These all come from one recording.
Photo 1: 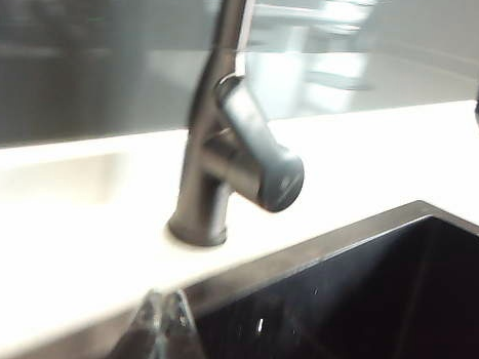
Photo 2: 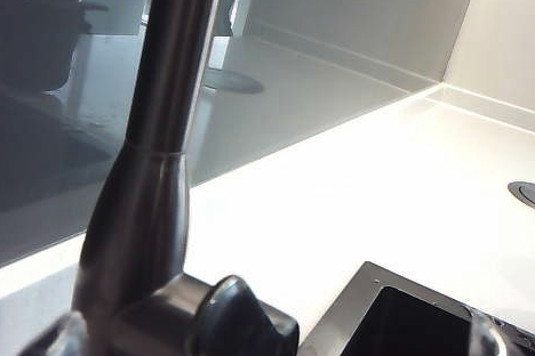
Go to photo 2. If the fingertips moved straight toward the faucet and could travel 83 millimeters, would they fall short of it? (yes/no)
yes
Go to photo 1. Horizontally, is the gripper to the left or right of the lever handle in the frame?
left
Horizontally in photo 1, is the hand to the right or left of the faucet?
left
